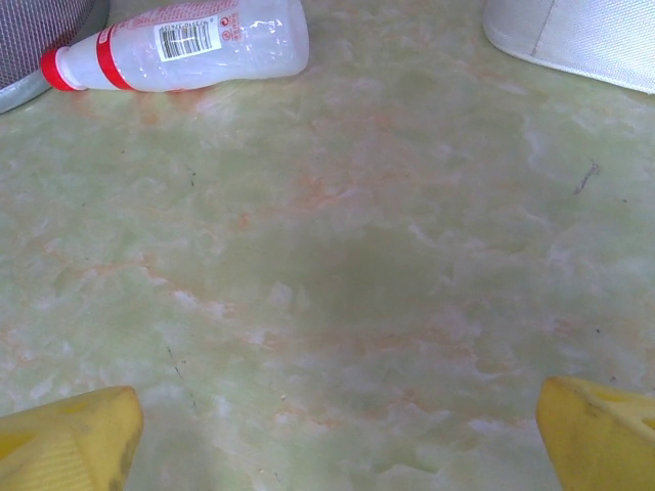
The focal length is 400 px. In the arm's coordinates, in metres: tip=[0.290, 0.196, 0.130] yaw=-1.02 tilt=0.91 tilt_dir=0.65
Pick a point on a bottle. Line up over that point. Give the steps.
Bottle: at (185, 46)
Going straight down, the gripper lands at: (366, 425)
Offset right in the picture ≈ -0.105 m
Offset up in the picture ≈ 0.231 m
Picture right, in the arm's axes = (cos(yaw), sin(yaw)) = (cos(-1.02), sin(-1.02)) = (0.523, -0.852)
Picture up, in the arm's axes = (-sin(yaw), cos(yaw)) = (0.852, 0.523)
Move = offset right · picture right + offset up · picture up = -0.105 · (0.523, -0.852) + 0.231 · (0.852, 0.523) = (0.142, 0.210) m
New position = tip + move = (0.290, 0.196) + (0.142, 0.210) = (0.432, 0.406) m
Distance to move = √(0.142² + 0.210²) = 0.254 m
Lined up before the move (within 0.02 m)? 0.254 ≥ 0.02, so no
